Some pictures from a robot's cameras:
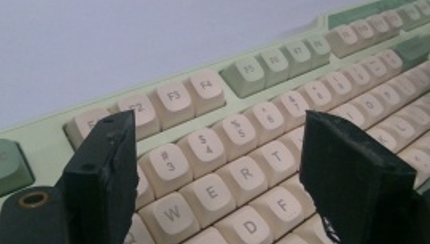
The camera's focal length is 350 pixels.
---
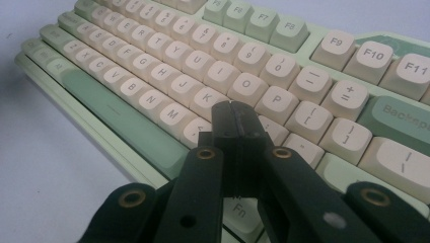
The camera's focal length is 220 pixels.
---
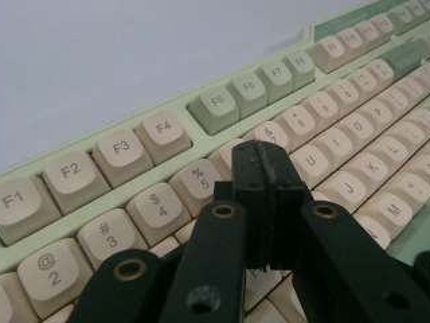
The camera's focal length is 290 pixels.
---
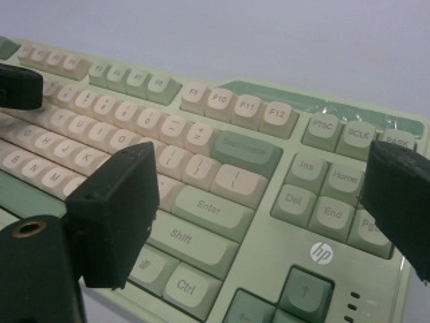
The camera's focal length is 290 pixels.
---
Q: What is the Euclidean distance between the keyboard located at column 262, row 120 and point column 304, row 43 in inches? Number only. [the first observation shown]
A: 2.8
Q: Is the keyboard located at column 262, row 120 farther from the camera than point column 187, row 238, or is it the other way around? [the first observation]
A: keyboard located at column 262, row 120
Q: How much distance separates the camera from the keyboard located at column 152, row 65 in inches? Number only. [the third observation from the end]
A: 5.7
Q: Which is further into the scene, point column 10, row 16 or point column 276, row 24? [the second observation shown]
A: point column 10, row 16
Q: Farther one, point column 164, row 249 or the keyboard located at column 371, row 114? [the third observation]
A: keyboard located at column 371, row 114
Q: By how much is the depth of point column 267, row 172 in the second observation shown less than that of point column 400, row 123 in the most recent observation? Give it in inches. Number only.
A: 3.3
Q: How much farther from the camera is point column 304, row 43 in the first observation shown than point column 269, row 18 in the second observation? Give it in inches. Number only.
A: 2.9
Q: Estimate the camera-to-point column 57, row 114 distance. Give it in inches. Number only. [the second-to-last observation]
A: 6.4
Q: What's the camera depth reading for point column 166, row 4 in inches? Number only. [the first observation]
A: 10.6
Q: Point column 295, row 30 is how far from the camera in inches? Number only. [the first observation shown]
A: 11.5
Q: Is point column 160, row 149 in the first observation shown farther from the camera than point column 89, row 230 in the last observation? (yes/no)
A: Yes
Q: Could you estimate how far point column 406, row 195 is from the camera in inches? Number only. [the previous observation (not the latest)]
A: 5.0
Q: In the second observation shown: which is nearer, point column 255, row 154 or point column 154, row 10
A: point column 255, row 154
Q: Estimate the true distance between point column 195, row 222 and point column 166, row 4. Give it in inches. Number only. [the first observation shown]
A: 7.6
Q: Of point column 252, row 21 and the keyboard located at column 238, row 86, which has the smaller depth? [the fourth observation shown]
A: keyboard located at column 238, row 86
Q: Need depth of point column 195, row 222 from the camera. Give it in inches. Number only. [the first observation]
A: 5.1
